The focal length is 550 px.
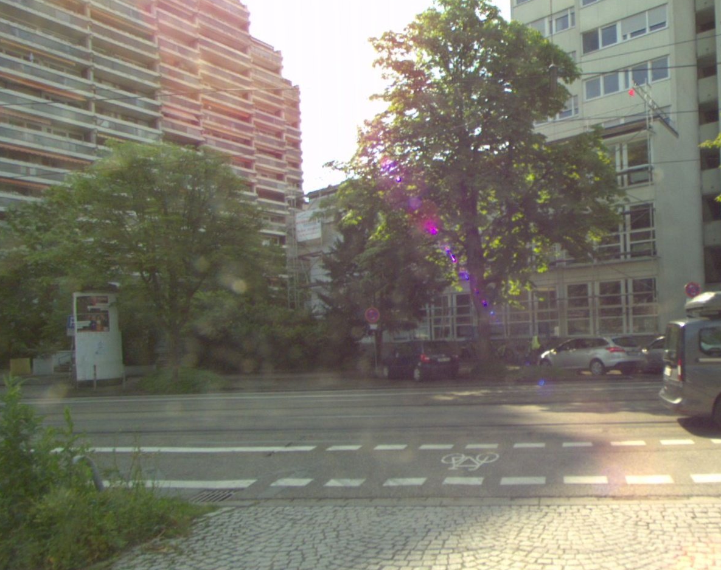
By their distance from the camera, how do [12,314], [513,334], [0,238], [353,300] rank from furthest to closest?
[12,314], [0,238], [513,334], [353,300]

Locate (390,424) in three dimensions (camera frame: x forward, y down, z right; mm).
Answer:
(11050, 2766, 650)

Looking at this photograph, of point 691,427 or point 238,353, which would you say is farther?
point 238,353

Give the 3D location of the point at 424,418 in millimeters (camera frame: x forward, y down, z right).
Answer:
(11420, 2781, 1383)

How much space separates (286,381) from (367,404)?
34.9ft

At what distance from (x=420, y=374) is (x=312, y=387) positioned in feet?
13.5

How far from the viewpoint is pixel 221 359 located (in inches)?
1161

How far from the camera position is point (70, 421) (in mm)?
15536

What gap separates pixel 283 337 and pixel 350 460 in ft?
67.7

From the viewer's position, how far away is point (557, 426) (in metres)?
8.53

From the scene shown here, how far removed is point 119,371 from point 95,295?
3243mm

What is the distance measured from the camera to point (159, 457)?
32.5 feet

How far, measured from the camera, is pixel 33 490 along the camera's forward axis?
493 centimetres

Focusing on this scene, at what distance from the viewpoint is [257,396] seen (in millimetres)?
19587

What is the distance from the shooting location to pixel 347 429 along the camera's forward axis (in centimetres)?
1093

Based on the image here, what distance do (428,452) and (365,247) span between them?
58.0ft

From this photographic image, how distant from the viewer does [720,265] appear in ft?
102

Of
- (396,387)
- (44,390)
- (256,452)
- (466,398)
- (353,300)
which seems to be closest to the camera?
(256,452)

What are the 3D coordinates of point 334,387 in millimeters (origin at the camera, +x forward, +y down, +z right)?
(20751, 3717, -749)

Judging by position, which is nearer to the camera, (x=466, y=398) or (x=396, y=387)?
(x=466, y=398)

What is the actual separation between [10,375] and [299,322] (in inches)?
708

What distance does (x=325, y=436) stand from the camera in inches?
407

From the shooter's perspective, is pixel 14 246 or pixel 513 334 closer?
pixel 513 334
